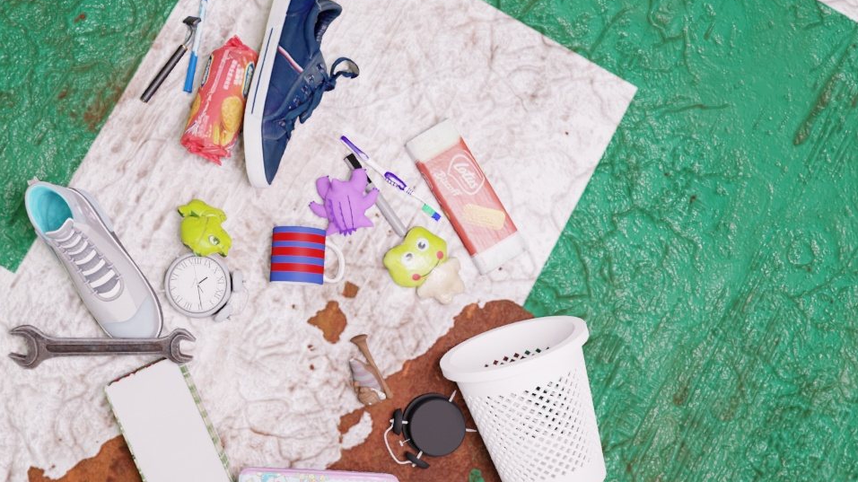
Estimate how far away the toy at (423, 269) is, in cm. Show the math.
Endpoints: (406, 233), (463, 291)
Physical size ≈ 11.5 cm
Apparent size = √((463 − 406)² + (291 − 233)²) = 81 px
Focal length ≈ 820 px
Depth = focal length × physical size ÷ apparent size = 820 × 11.5 ÷ 81 = 116.4 cm
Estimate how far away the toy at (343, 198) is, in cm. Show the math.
Endpoints: (310, 203), (375, 203)
Physical size ≈ 9.2 cm
Apparent size = 375 − 310 = 65 px
Depth = focal length × physical size ÷ apparent size = 820 × 9.2 ÷ 65 = 116.1 cm
